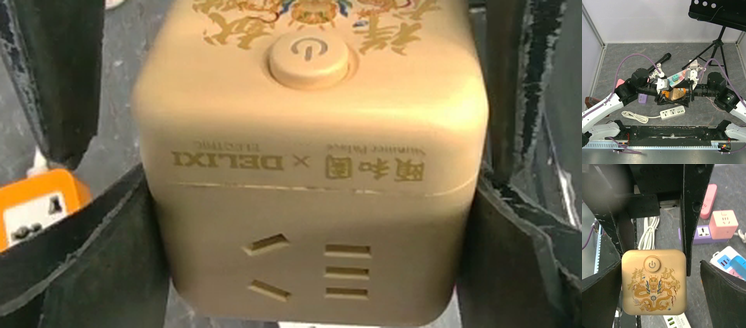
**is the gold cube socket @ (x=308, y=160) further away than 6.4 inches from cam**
no

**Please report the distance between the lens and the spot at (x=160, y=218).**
4.7 inches or so.

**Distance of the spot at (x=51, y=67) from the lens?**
Around 4.7 inches.

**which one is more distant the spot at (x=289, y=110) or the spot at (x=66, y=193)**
The spot at (x=66, y=193), I'd say.

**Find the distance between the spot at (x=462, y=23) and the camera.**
That's 4.4 inches.

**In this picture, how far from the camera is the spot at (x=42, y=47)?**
The camera is 4.6 inches from the spot at (x=42, y=47).

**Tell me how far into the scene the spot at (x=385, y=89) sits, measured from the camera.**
I'd say 4.0 inches.

